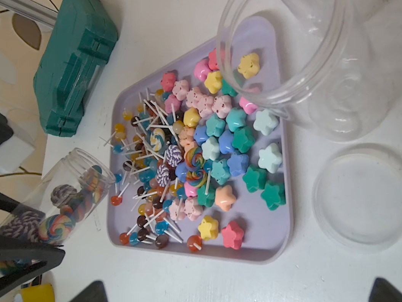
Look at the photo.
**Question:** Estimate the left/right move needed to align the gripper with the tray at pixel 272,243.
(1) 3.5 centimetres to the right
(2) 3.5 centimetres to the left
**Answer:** (1) 3.5 centimetres to the right

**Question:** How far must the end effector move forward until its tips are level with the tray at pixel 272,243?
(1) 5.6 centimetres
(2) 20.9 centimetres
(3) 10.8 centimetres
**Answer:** (3) 10.8 centimetres

